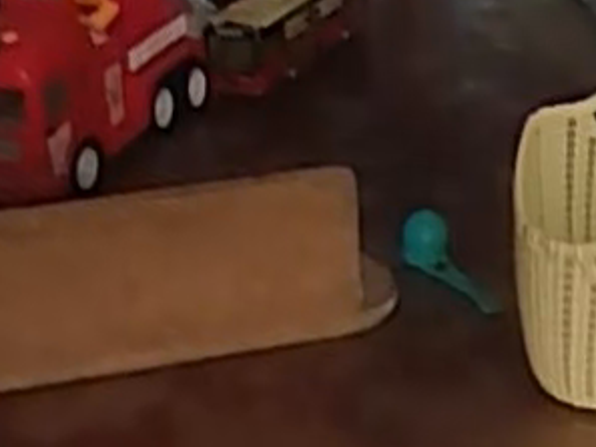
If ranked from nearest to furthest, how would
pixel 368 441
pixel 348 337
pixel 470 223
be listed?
pixel 368 441, pixel 348 337, pixel 470 223

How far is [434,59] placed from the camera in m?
1.219

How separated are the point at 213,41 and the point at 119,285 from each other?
0.390 m

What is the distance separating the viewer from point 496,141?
1.009 m

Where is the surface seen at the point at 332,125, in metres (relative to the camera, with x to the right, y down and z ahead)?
(0.026, -0.074, 1.087)

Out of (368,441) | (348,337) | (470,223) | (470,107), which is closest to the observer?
(368,441)

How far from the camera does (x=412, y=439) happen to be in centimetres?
69.9

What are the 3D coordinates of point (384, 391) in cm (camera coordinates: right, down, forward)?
(4.4, 8.6, 73.4)

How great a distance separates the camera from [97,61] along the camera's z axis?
1002 mm

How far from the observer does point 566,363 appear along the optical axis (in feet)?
2.268

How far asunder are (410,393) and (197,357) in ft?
0.368

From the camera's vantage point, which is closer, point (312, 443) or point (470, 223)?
point (312, 443)

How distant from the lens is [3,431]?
70.7cm

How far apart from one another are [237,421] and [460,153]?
36.0 centimetres

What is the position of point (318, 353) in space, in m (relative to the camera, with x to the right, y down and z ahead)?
(0.011, 0.069, 0.764)

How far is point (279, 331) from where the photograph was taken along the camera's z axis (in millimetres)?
761

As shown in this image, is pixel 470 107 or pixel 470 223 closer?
pixel 470 223

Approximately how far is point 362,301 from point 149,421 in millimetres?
133

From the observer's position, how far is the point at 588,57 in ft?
3.750

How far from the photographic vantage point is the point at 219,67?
1.077 meters

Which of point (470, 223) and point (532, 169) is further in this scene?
point (470, 223)

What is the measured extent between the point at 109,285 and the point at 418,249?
20.0cm

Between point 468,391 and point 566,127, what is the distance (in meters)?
0.183
